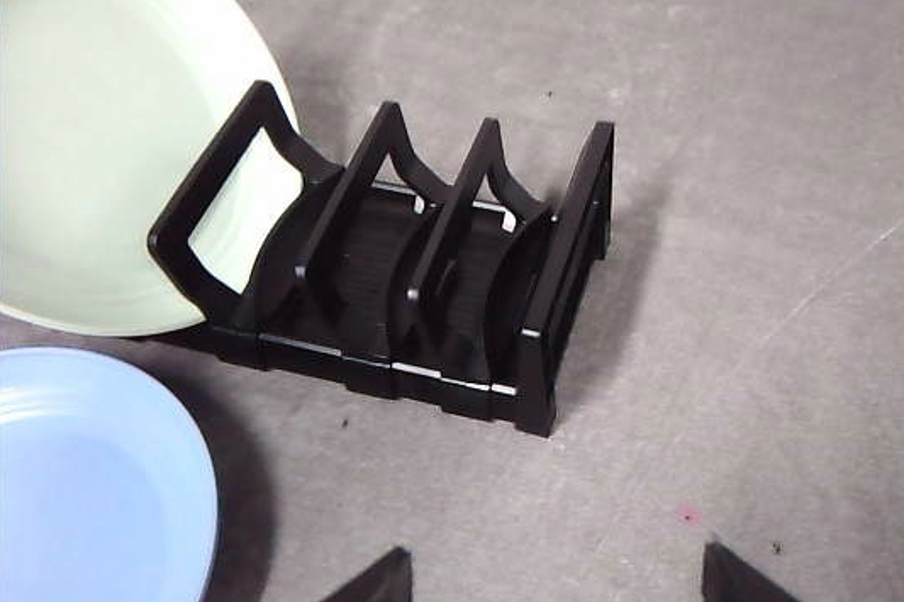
Direction to move the gripper sideways, toward the rack at (412, 289): left.
If the blue plate at (107, 509) were picked up and set down at the rack at (412, 289), it would have traveled across the image to the right.
In image terms, the vertical direction the rack at (412, 289) must move to reach the blue plate at (107, 509) is down.
